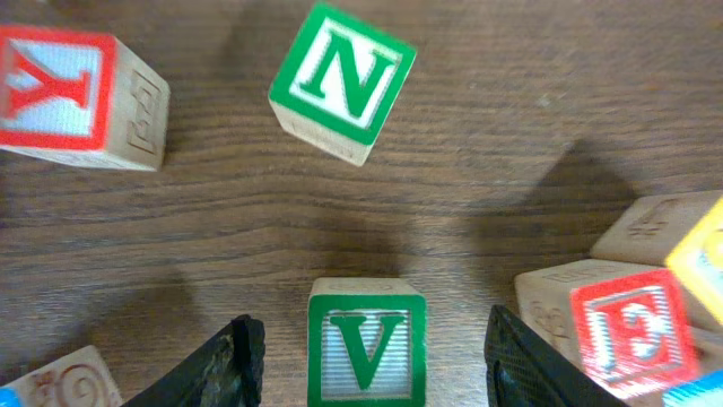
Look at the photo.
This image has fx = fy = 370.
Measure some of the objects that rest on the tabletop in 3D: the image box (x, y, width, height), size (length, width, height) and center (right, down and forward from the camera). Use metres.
- wooden toy block: [269, 3, 147, 163], [0.032, 0.030, 0.031], [-0.006, -0.032, 0.111] m

